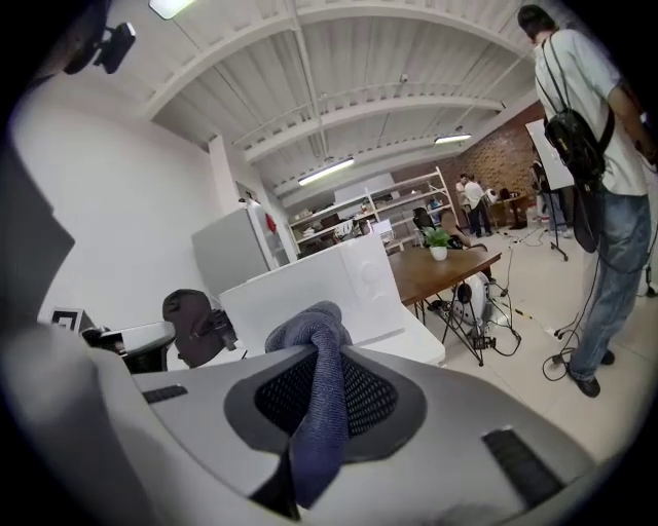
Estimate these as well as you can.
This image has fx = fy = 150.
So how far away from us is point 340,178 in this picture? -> 3681 mm from the camera.
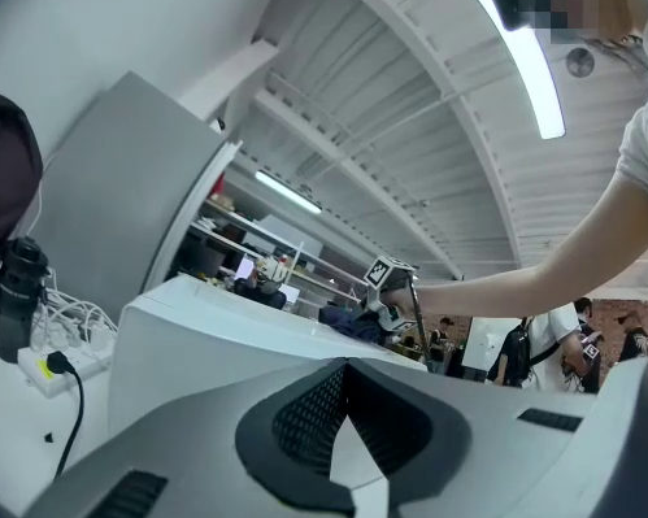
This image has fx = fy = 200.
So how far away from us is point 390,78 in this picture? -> 1278 mm from the camera.
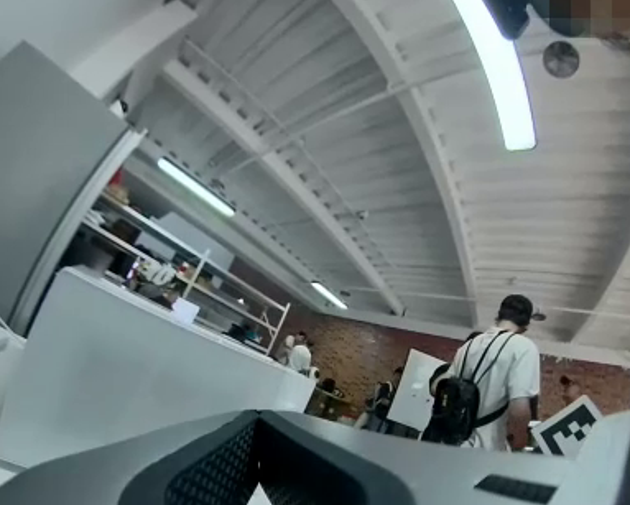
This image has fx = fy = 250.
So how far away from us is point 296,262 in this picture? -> 4730 mm from the camera.
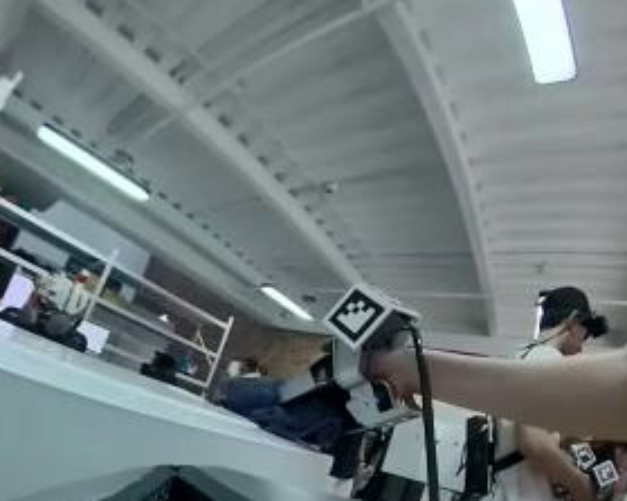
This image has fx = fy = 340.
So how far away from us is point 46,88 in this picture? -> 2332 mm from the camera.
